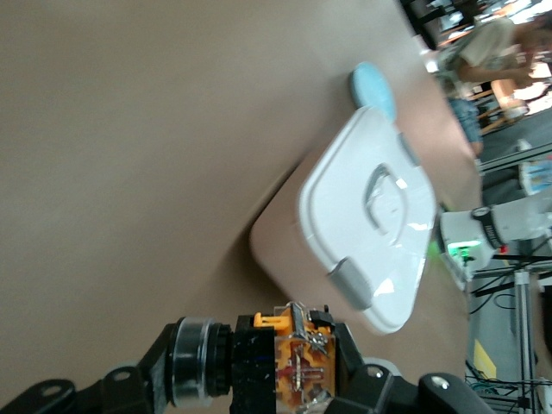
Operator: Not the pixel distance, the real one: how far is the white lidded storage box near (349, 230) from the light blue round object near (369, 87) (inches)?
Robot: 24.6 inches
